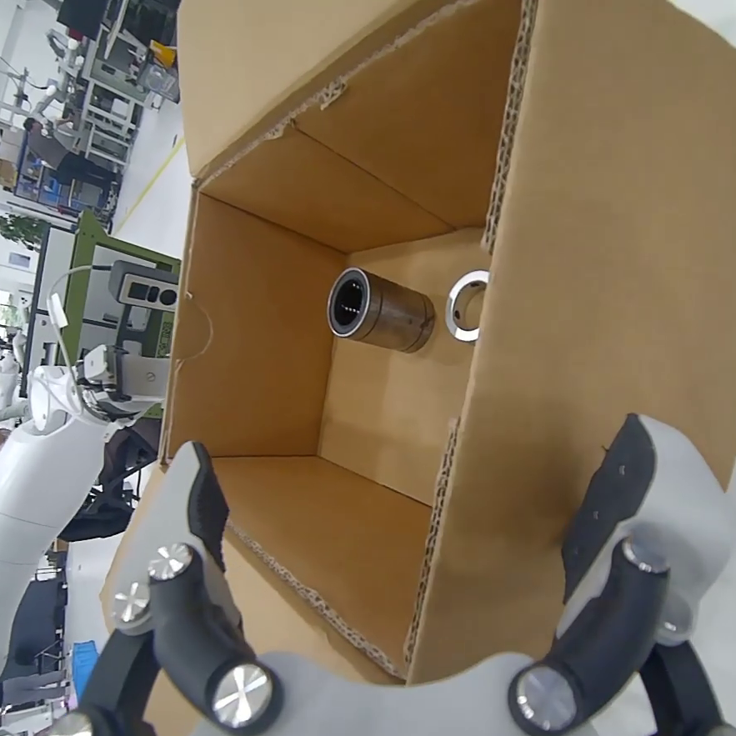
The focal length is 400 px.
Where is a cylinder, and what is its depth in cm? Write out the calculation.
Position in the image: (378, 310)
Endpoints: (328, 296), (433, 330)
Apparent span = √((433 - 328)² + (330 - 296)²) = 110 px
Real span ≈ 8.4 cm
Distance from the camera = focal length × real span / apparent span = 400 × 8.4 / 110 = 30.5 cm
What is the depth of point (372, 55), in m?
0.159
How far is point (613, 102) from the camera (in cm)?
10.9
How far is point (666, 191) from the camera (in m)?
0.120
